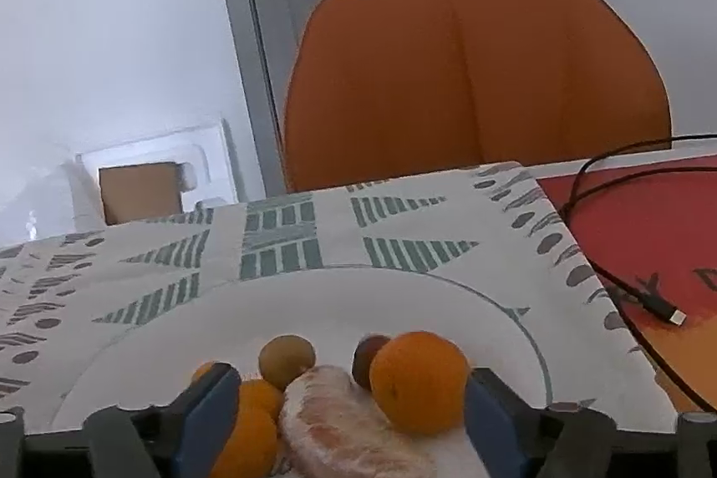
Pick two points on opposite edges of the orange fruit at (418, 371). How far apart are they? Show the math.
Real size ≈ 4.1 cm
Opposite edges: (411, 433), (424, 332)
Size in the image = sqrt((424 - 411)^2 + (433 - 332)^2) = 102 px
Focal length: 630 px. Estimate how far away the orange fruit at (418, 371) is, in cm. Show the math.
Distance from the camera = focal length * real size / size in the image = 630 * 4.1 / 102 = 25.3 cm
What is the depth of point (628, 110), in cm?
68.2
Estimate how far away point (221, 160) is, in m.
1.699
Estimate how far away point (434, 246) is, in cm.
40.3
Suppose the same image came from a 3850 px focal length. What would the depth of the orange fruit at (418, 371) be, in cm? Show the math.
Distance from the camera = focal length * real size / size in the image = 3850 * 4.1 / 102 = 154.8 cm
